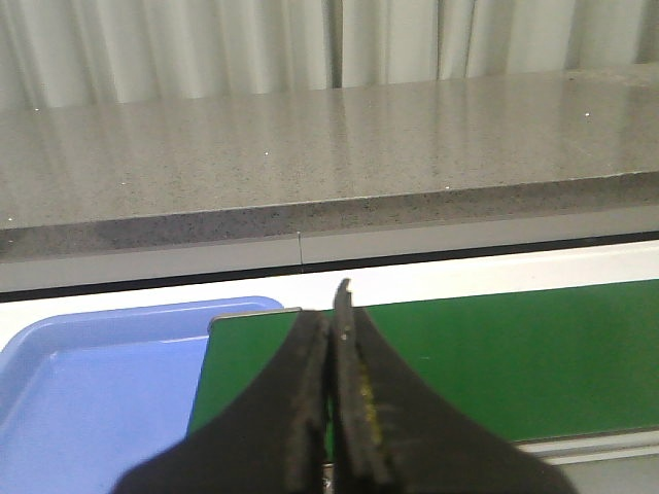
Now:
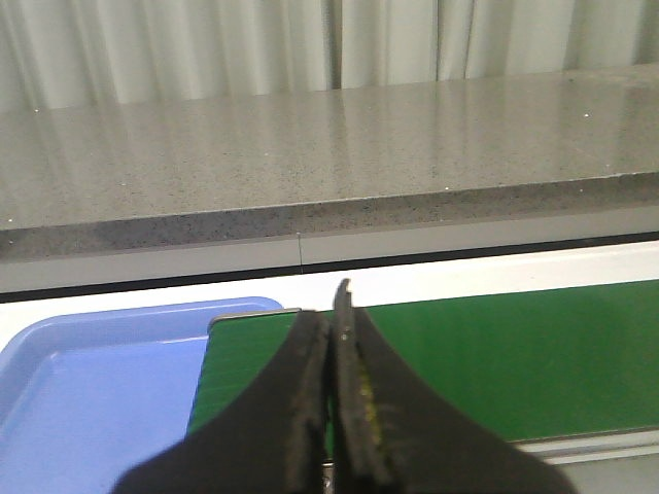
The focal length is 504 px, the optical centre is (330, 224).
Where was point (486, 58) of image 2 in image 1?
[487, 57]
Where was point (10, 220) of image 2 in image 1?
[10, 219]
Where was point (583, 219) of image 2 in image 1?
[584, 219]
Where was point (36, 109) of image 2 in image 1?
[36, 108]
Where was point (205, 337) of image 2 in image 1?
[205, 336]
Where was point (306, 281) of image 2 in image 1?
[306, 280]
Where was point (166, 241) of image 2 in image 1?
[166, 240]
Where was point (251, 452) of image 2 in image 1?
on the gripper
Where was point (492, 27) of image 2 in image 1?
[493, 26]
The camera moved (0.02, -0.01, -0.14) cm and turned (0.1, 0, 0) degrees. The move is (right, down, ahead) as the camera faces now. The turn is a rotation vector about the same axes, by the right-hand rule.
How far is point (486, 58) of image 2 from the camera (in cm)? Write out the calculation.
In image 1: (487, 57)
Lens distortion: small
Corrected for the turn = (487, 57) rotated by (-0.1, 0, 0) degrees = (487, 58)
Shift in x = 487 − 486 = 1 px, too small to triangulate
Depth by eye ≈ 113.5 cm
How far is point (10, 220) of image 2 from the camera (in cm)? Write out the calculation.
In image 1: (10, 219)
Lens distortion: small
Corrected for the turn = (10, 219) rotated by (-0.1, 0, 0) degrees = (10, 220)
Shift in x = 10 − 10 = 0 px, too small to triangulate
Depth by eye ≈ 57.7 cm
